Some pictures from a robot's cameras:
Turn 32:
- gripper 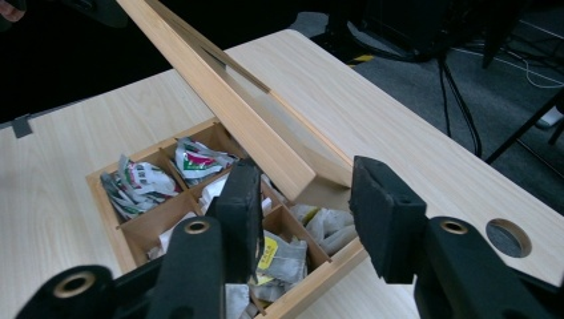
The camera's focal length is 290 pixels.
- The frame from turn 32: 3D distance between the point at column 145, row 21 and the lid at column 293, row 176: 13.3 centimeters
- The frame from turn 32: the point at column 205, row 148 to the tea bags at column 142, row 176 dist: 7.1 centimeters
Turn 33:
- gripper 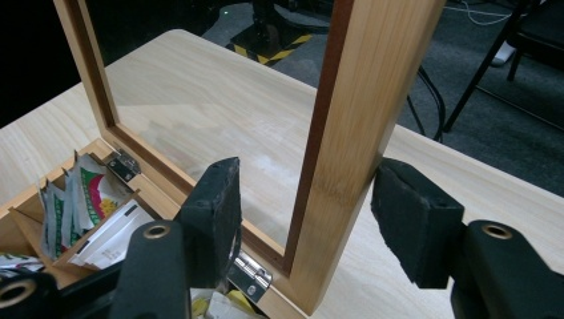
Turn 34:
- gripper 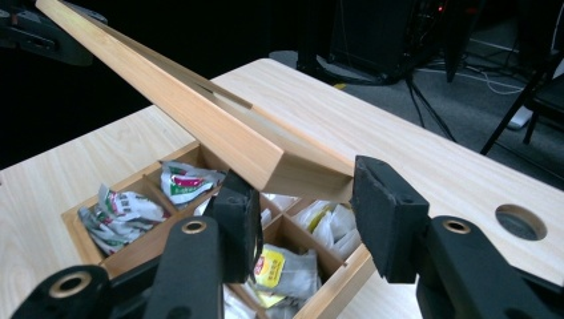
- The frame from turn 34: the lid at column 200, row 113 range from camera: 9.0 centimeters
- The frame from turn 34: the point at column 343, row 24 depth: 165.5 centimeters
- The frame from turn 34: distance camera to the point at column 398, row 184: 8.0 centimeters
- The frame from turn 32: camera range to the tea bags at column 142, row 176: 29.9 centimeters
